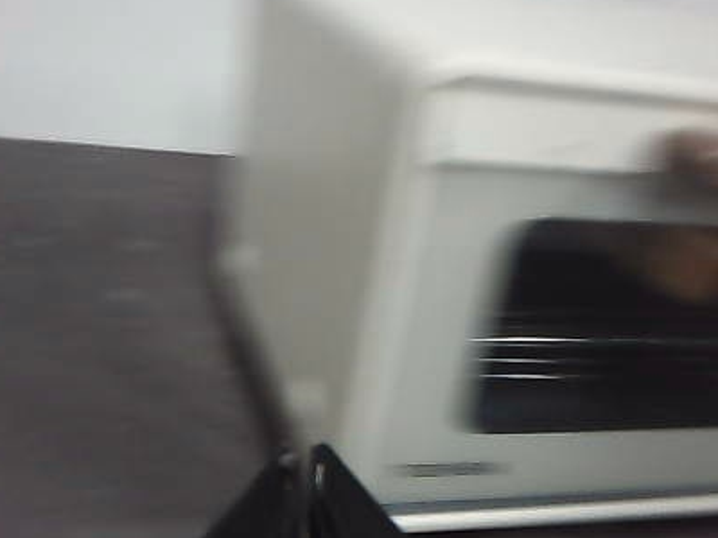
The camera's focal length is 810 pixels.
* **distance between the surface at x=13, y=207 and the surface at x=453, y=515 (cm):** 38.6
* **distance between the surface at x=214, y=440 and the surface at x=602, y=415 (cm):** 17.1
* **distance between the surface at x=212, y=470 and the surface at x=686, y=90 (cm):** 24.0
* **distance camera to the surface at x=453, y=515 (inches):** 12.6
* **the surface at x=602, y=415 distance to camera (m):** 0.323
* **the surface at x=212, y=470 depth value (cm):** 35.7
